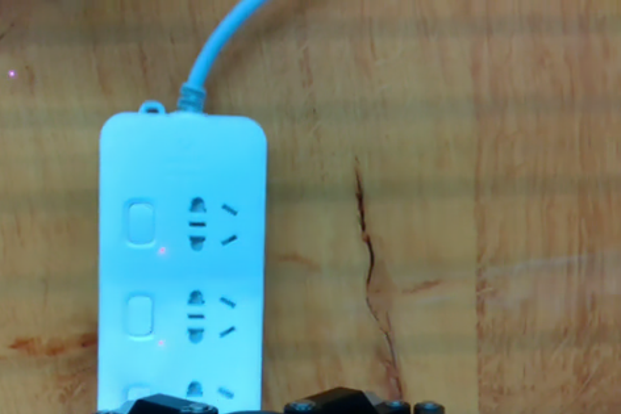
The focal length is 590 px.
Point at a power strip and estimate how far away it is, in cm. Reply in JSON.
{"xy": [184, 159], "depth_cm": 26.3}
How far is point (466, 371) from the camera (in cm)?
30.7
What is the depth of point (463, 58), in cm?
29.3
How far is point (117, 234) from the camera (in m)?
0.263
